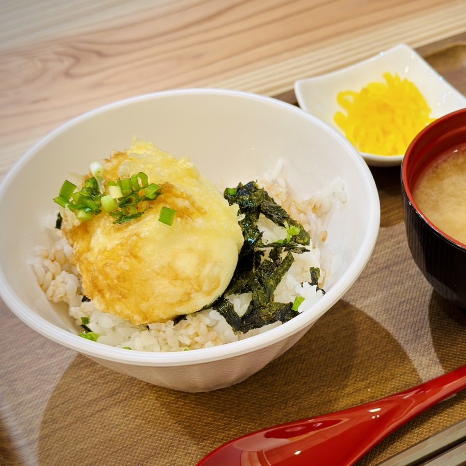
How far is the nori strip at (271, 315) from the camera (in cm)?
22.1
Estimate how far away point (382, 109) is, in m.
0.359
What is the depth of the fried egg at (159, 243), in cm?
20.4
